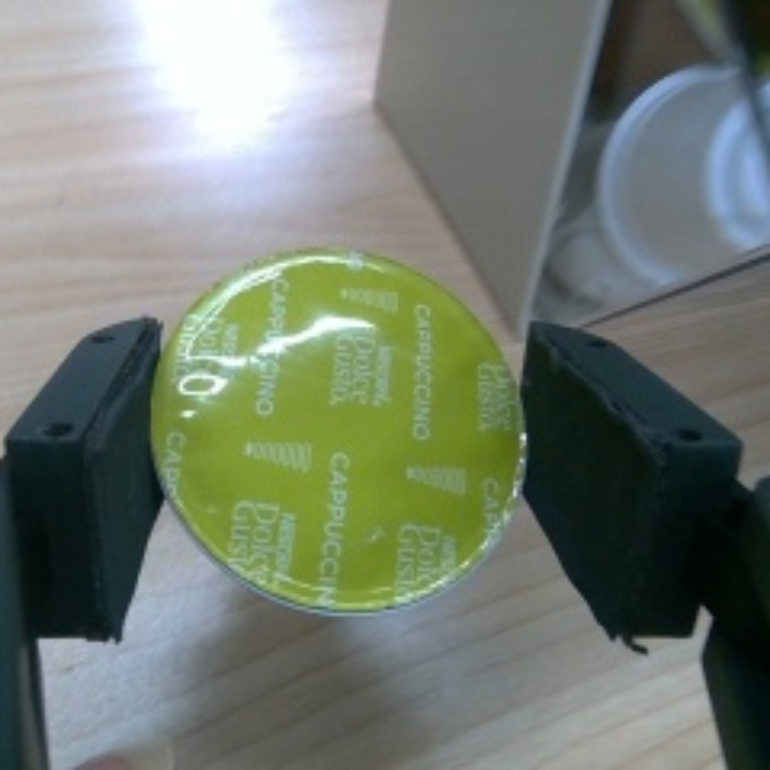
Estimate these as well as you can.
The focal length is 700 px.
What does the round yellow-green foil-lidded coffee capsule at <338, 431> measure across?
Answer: approximately 4.7 centimetres
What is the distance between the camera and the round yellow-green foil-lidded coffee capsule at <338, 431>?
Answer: approximately 8.6 centimetres
